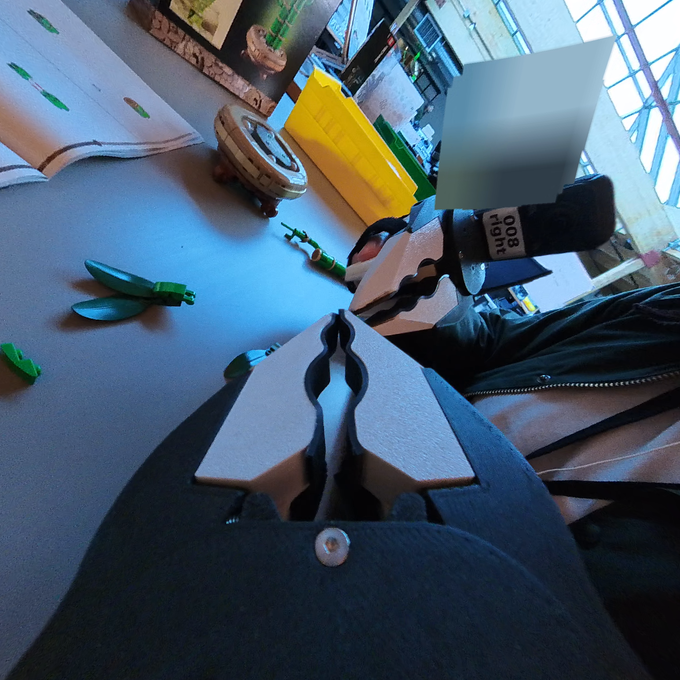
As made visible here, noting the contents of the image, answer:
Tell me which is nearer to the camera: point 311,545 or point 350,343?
point 311,545

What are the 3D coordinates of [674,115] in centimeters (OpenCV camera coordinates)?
(505.9, -338.6, 446.9)

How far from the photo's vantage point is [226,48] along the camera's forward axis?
0.394 m

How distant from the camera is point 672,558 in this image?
0.178 meters

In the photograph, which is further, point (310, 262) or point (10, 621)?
point (310, 262)

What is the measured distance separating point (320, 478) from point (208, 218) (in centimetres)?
23.1

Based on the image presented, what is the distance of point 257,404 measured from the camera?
0.273 ft

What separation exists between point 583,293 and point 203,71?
169.37 inches

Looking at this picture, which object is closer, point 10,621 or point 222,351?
point 10,621

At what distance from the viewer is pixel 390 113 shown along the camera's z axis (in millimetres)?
1410

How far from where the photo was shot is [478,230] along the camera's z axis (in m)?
0.245

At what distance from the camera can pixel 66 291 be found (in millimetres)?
148

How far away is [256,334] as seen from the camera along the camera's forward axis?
0.228 meters

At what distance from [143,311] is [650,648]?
340 mm

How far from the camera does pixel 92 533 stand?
112 mm

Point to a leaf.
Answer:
(243, 362)

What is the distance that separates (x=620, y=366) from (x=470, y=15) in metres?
7.263

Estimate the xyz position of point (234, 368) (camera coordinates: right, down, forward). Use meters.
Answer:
(-0.069, 0.019, 0.192)
